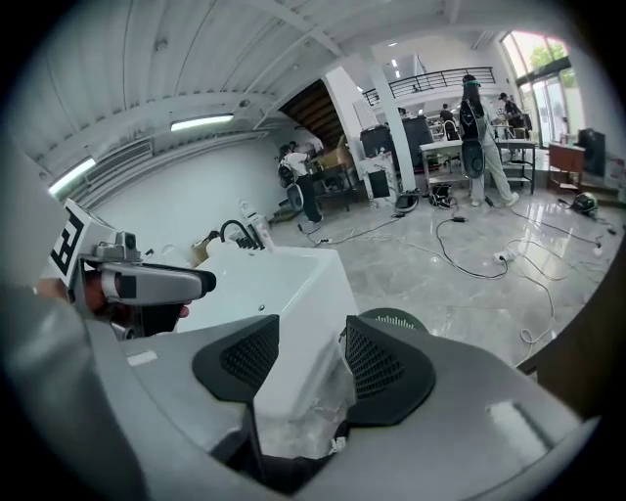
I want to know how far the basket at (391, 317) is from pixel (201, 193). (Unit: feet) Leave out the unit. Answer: 12.7
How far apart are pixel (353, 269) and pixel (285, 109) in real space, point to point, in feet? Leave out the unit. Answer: 12.7
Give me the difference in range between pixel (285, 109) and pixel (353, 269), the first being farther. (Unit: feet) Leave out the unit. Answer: 4.7
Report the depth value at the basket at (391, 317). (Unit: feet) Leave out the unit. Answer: 1.9
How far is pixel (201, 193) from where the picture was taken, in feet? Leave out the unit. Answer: 9.0
